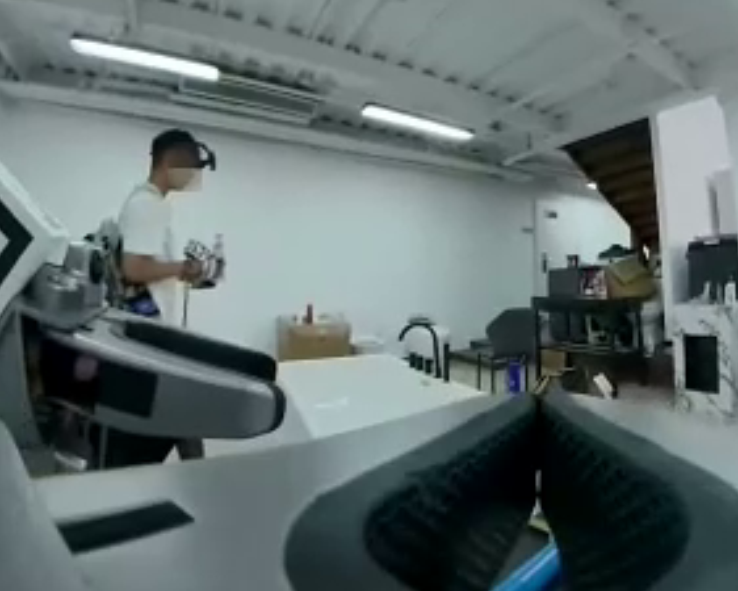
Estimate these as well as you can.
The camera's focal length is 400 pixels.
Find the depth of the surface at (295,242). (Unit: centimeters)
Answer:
516.7 cm
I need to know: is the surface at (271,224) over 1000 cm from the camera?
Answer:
No
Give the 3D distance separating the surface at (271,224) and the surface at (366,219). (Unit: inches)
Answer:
46.8 in
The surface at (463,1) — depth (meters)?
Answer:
2.295 m
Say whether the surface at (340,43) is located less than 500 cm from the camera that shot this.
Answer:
Yes
